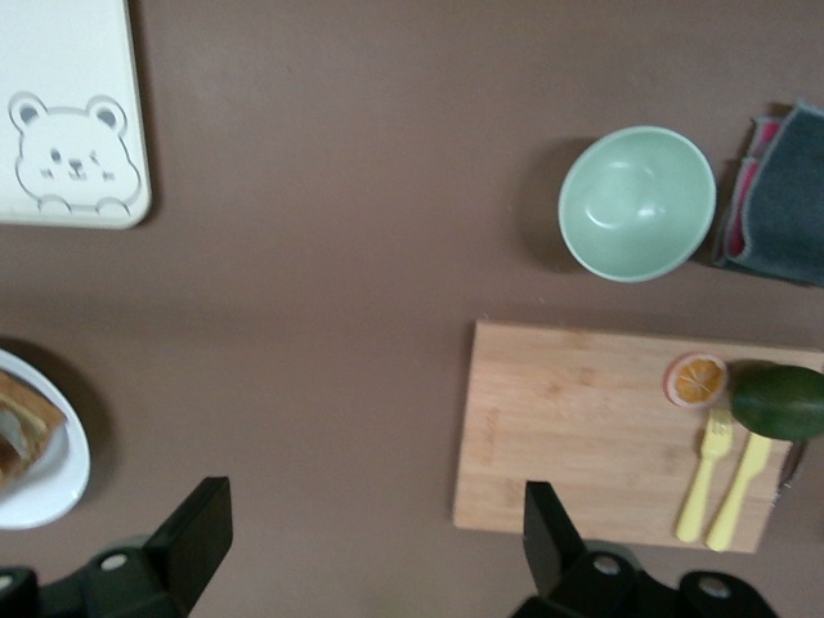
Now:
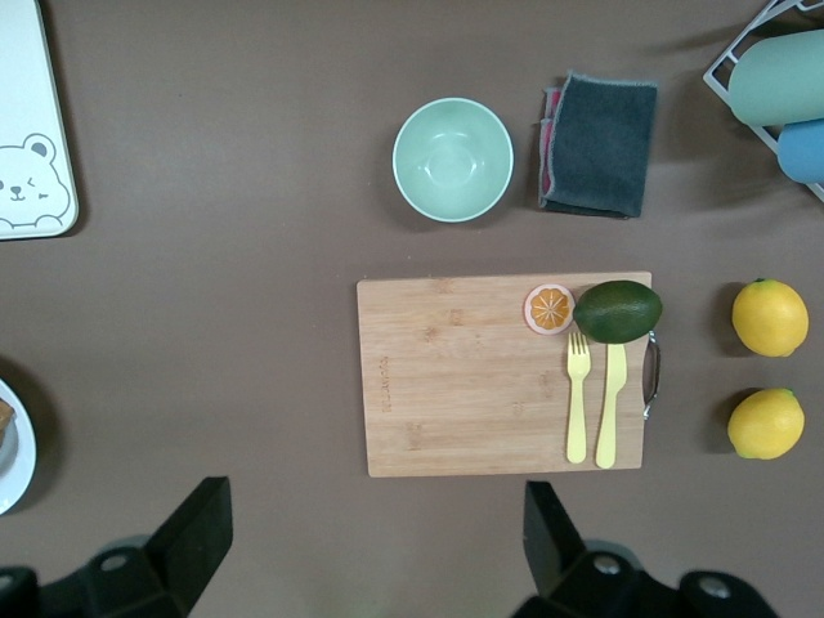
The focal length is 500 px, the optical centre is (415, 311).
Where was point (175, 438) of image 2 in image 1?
[242, 461]
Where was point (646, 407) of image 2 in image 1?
[778, 494]
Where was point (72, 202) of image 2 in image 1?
[144, 189]
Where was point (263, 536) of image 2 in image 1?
[327, 566]
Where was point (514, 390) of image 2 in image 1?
[634, 460]
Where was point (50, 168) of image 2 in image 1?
[119, 142]
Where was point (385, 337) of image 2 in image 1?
[500, 388]
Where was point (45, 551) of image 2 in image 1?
[92, 552]
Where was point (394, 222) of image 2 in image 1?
[532, 257]
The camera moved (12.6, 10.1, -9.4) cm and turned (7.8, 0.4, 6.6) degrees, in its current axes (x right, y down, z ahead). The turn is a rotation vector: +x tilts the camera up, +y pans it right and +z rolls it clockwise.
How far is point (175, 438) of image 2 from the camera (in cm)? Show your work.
Match in image 1: (242, 461)
Lens distortion: small
Corrected for the turn = (242, 461) rotated by (-7.8, -0.4, -6.6) degrees = (252, 560)
Shift in y = 560 - 438 = 122 px
Pixels from centre = 560 - 311 = 249 px
Depth = (focal length * move down - pixels from centre * move ahead) / shift = (500 * 10.1 - 249 * (-9.4)) / 122 = (5050 - (-2340.6)) / 122 = 7390.6 / 122 = 60.6 cm
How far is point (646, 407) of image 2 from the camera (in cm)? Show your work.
Match in image 1: (778, 494)
Lens distortion: small
Corrected for the turn = (778, 494) rotated by (-7.8, -0.4, -6.6) degrees = (816, 528)
Shift in x = 816 - 646 = 170 px
Pixels from centre = 816 - 415 = 401 px
Depth = (focal length * move right - pixels from centre * move ahead) / shift = (500 * 12.6 - 401 * (-9.4)) / 170 = (6300 - (-3769.4)) / 170 = 10069.4 / 170 = 59.2 cm
